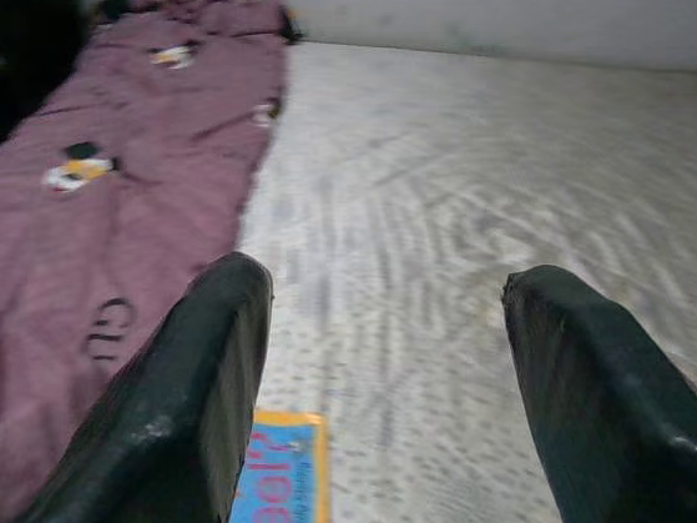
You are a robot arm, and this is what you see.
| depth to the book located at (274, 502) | 41 cm |
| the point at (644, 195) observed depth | 87 cm |
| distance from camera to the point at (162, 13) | 121 cm |
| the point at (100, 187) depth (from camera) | 72 cm |
